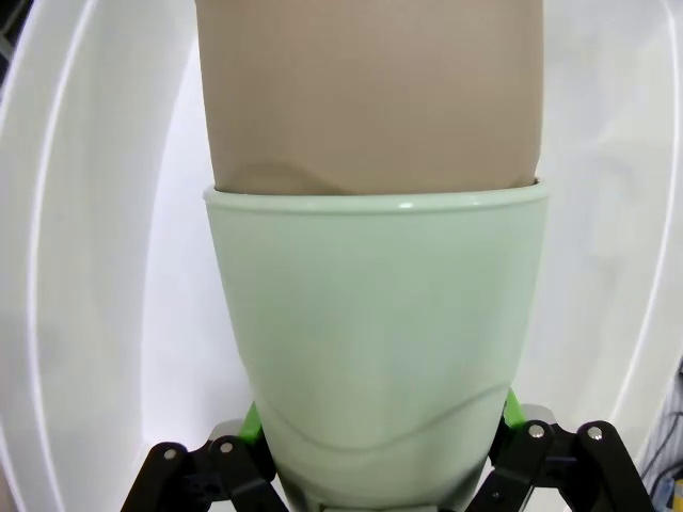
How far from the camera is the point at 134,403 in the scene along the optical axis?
25.1 cm

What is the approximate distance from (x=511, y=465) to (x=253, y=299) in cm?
7.1

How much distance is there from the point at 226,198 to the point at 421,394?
2.00 inches

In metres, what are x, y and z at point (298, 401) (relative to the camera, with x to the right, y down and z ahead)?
(-0.009, 0.028, 0.076)

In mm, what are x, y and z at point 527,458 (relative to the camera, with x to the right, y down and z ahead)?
(46, 48, 80)

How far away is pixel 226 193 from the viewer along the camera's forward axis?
0.066 meters

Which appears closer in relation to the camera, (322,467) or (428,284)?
(428,284)

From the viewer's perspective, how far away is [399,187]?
5.7 centimetres

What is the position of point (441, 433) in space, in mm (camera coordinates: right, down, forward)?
(21, 37, 76)

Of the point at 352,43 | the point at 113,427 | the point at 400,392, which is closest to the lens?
the point at 352,43

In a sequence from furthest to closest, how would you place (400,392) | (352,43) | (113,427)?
(113,427) > (400,392) > (352,43)

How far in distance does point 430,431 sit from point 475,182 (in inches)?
2.02

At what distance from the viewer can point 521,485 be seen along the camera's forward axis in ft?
0.234

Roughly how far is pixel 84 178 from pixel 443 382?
0.234 m

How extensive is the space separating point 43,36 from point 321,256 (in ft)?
0.789

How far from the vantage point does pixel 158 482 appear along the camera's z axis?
76 millimetres

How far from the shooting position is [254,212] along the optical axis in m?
0.061

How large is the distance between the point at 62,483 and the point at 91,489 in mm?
27

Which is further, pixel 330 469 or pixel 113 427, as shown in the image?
pixel 113 427

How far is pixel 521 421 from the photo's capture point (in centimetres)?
9.6

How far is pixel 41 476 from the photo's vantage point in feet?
0.698

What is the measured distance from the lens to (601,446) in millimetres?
75

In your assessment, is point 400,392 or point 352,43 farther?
point 400,392
